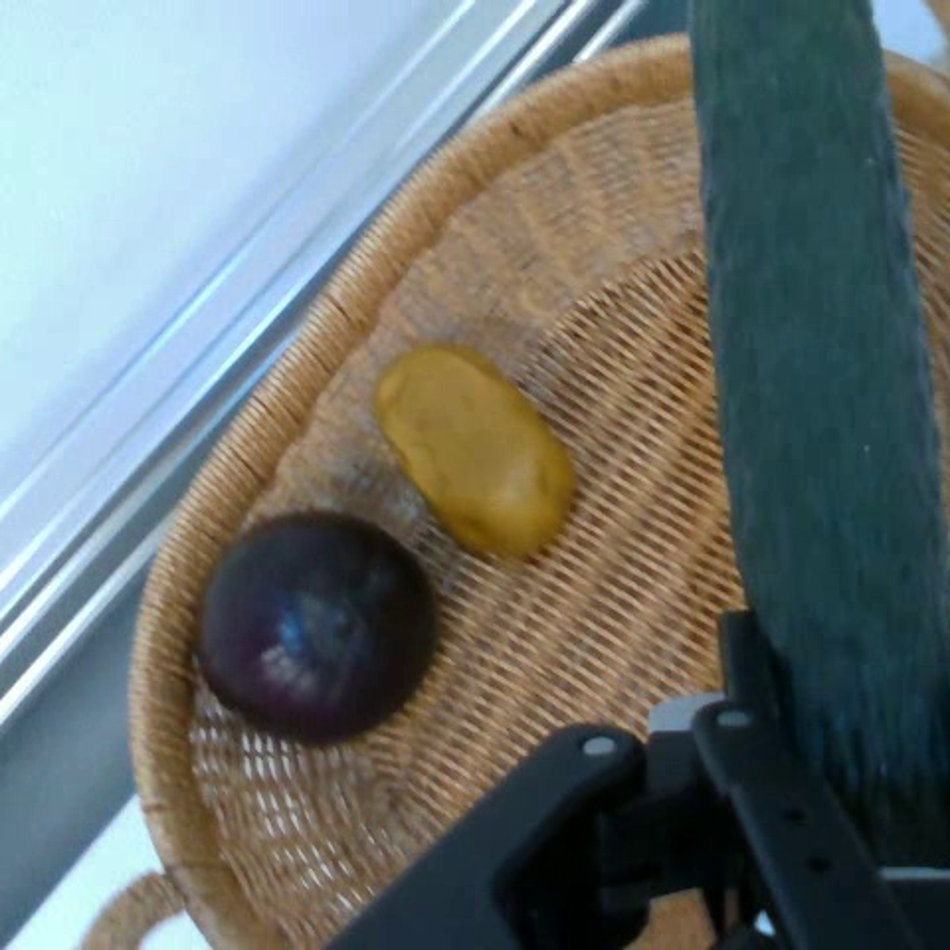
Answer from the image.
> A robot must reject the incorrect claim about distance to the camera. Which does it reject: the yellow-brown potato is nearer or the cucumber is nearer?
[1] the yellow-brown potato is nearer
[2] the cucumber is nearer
[1] the yellow-brown potato is nearer
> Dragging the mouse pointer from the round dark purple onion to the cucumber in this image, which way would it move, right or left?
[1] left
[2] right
[2] right
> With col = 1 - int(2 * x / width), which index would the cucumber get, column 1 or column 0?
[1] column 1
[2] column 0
[2] column 0
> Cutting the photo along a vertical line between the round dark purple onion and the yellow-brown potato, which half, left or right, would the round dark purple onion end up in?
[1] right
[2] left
[2] left
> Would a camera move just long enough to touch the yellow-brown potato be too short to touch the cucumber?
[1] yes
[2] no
[2] no
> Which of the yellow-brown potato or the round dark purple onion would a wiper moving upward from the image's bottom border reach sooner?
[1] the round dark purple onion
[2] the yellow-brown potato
[1] the round dark purple onion
